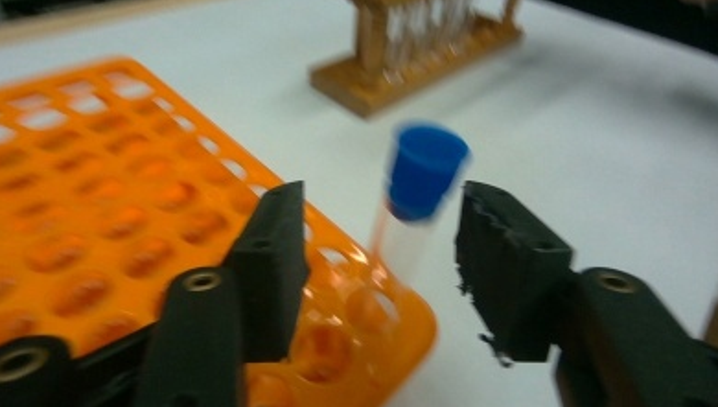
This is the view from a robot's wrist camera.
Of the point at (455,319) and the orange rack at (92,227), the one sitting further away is the point at (455,319).
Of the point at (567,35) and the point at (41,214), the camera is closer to the point at (41,214).
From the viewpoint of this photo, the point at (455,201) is 24.6 centimetres away.
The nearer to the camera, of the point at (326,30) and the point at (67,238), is the point at (67,238).
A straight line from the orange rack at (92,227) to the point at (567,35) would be 50.2 centimetres long.
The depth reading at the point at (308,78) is 33.5 centimetres.
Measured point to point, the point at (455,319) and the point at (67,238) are 16.6 centimetres apart.
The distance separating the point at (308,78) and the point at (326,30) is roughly 10.4 centimetres.
